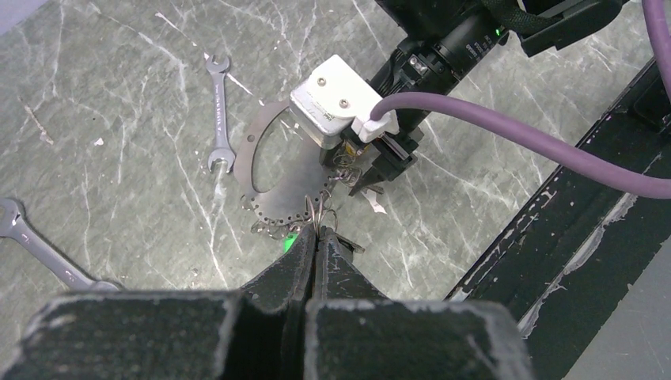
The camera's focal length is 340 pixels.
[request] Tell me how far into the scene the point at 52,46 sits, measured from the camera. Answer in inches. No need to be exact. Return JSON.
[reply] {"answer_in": 19}
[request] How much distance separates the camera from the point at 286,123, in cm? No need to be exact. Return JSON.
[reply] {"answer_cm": 42}
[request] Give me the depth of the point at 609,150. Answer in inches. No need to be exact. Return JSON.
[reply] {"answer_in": 15}
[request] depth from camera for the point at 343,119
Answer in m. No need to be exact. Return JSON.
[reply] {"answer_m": 0.21}
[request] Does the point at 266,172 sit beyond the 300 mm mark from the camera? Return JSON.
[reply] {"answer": true}
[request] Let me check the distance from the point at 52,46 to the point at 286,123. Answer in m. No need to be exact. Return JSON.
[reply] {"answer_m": 0.38}
